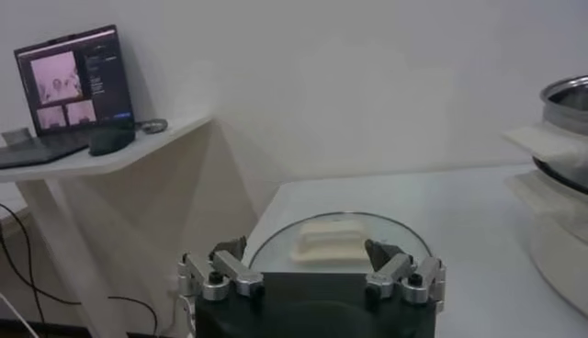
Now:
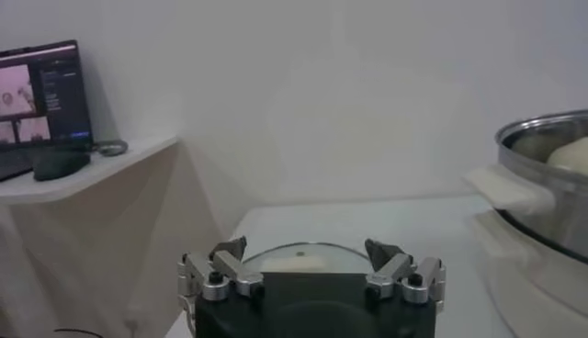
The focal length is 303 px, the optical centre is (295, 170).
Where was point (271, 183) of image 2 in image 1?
[303, 157]
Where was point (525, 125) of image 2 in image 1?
[574, 83]
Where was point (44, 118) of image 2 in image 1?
[90, 102]
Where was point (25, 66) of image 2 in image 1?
[71, 53]
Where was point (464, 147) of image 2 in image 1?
[502, 115]
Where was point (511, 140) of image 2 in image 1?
[558, 97]
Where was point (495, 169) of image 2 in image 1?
[540, 125]
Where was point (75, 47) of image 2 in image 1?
[115, 31]
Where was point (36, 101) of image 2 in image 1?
[82, 86]
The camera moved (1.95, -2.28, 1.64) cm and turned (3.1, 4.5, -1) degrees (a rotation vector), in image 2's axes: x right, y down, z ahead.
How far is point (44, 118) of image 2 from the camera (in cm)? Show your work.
Match in image 1: (90, 102)
Lens distortion: small
With the camera's turn undone = (90, 102) rotated by (-3.1, -4.5, 1) degrees = (57, 112)
Parallax in x = 57 − 44 = 13 px
Pixels from centre = 57 − 295 = -238 px
Depth = (focal length × move right − pixels from centre × move ahead) / parallax = (303 × 1.95 − (-238) × 1.64) / 13 = (590.85 − (-390.32)) / 13 = 981.17 / 13 = 75.5 cm
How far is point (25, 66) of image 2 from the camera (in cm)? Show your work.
Match in image 1: (71, 53)
Lens distortion: small
With the camera's turn undone = (71, 53) rotated by (-3.1, -4.5, 1) degrees = (39, 60)
Parallax in x = 39 − 25 = 14 px
Pixels from centre = 39 − 295 = -256 px
Depth = (focal length × move right − pixels from centre × move ahead) / parallax = (303 × 1.95 − (-256) × 1.64) / 14 = (590.85 − (-419.84)) / 14 = 1010.69 / 14 = 72.2 cm
